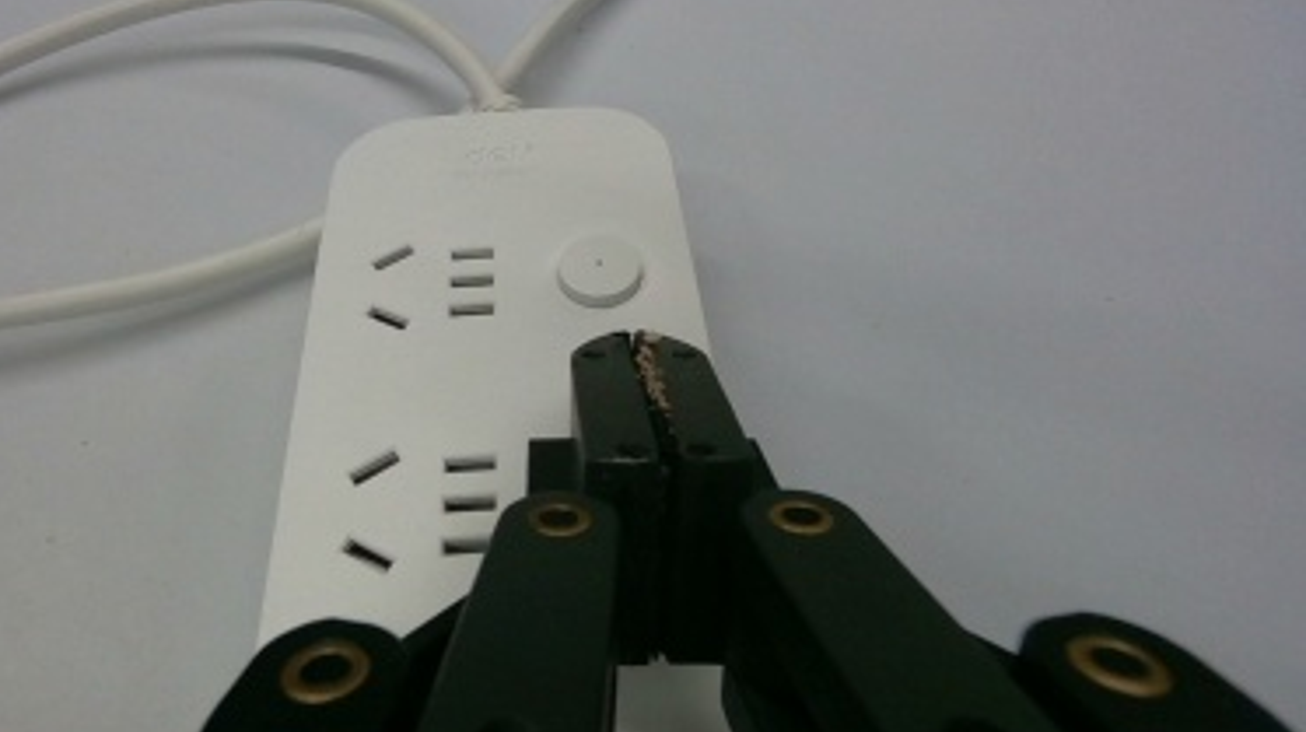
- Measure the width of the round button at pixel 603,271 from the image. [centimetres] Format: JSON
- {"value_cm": 1.4}
